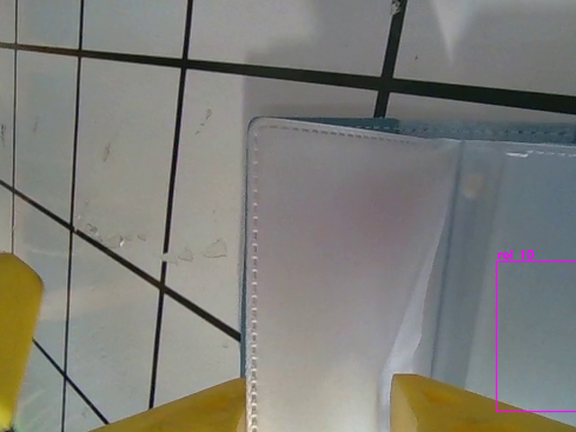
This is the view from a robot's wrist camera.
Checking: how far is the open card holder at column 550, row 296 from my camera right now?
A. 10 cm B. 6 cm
A
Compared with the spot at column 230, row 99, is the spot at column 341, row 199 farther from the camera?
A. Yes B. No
B
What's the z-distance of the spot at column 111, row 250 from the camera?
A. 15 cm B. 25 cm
B
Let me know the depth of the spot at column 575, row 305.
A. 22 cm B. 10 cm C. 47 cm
B
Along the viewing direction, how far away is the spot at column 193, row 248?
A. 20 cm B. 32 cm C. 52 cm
A
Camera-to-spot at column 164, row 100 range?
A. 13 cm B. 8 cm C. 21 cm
C
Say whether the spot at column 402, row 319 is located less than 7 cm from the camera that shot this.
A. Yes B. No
B
